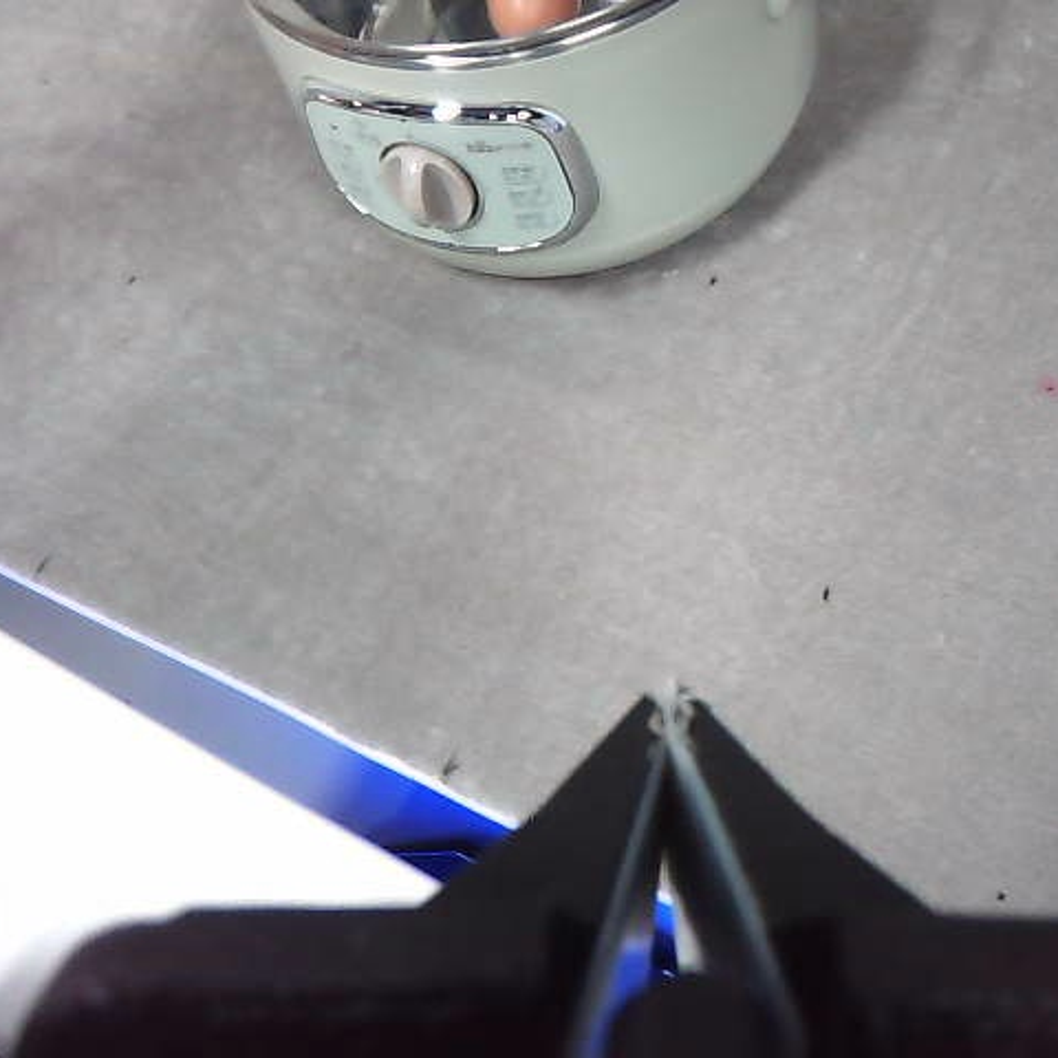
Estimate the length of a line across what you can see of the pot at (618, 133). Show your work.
Real size ~ 20.5 cm
Edges: (311, 138), (787, 138)
Apparent size = 787 - 311 = 476 px
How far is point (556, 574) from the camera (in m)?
0.412
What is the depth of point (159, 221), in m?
0.518
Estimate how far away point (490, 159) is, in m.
0.379
